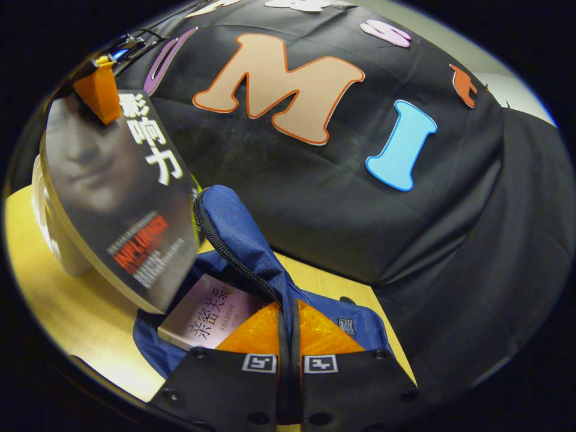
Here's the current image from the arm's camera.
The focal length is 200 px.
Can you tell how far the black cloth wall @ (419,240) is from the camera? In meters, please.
around 0.528 meters
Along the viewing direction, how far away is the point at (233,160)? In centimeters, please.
around 48.1 centimeters
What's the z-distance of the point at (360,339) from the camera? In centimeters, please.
around 24.1 centimeters
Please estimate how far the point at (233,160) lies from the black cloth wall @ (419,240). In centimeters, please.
around 64.1 centimeters
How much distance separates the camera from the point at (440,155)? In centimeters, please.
around 42.4 centimeters
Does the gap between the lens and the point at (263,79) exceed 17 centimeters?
yes
